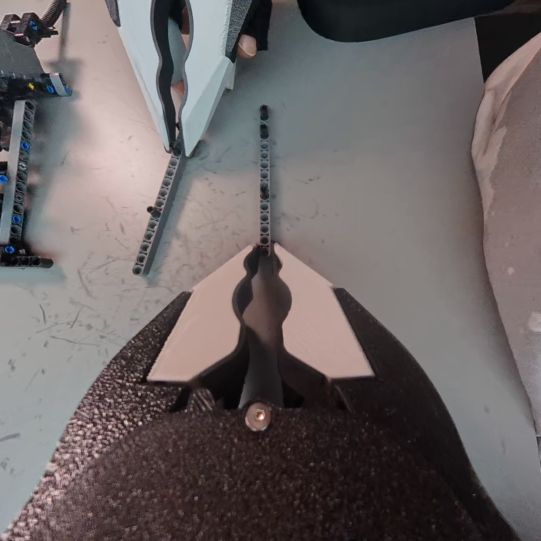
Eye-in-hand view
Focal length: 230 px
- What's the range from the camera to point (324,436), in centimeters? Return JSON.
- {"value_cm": 4.8}
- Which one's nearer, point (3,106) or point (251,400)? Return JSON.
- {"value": "point (251,400)"}
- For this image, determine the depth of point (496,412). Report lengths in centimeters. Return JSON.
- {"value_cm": 12.5}
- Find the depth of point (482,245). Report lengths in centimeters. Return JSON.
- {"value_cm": 14.5}
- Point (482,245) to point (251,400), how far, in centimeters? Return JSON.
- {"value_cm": 17.3}
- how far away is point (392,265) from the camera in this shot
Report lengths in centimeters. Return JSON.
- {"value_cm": 14.7}
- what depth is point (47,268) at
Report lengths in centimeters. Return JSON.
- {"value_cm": 16.3}
